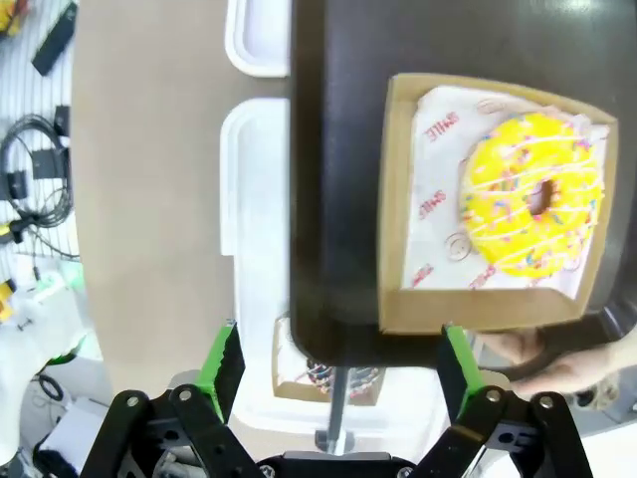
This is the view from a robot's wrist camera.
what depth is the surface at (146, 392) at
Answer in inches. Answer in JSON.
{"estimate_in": 20.8}
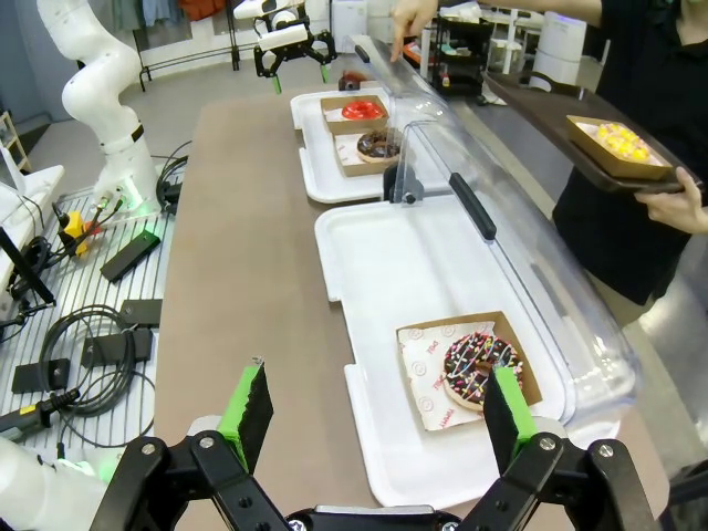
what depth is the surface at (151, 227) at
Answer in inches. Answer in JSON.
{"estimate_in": 34.5}
